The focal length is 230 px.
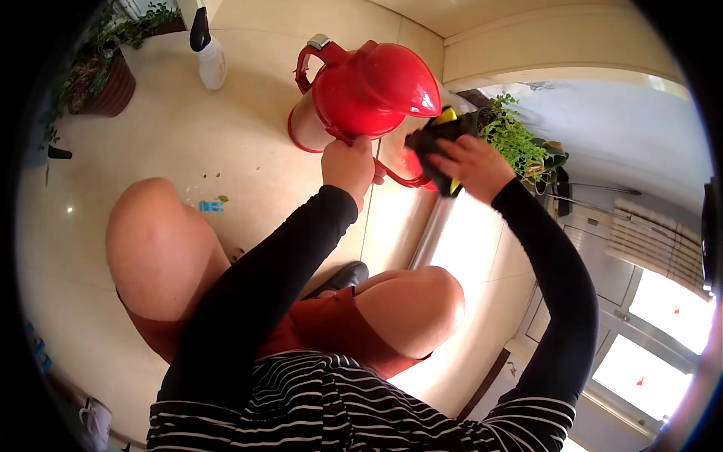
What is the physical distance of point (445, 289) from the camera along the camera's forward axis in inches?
13.51

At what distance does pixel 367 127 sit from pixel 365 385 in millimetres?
347

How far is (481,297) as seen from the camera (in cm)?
106.6

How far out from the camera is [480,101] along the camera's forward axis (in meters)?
0.711

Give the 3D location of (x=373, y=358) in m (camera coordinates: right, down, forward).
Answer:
(0.013, 0.207, 0.350)

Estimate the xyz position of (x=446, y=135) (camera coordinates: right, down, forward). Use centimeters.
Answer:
(13.4, -16.7, 34.6)

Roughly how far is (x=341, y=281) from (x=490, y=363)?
164.2 cm

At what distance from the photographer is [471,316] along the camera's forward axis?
3.622ft

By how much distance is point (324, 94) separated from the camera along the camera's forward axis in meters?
0.276

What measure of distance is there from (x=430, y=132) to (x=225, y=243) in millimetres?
555

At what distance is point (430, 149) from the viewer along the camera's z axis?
35.6 cm

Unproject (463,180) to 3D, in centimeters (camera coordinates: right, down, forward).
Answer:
(15.3, -8.5, 33.6)

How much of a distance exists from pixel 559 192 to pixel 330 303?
1.645 meters

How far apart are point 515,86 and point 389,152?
19.40 inches

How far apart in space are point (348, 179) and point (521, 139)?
585 millimetres

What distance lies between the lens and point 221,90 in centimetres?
41.7

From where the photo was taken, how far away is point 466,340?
1.156 meters

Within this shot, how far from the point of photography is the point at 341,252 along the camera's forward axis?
69.7 cm
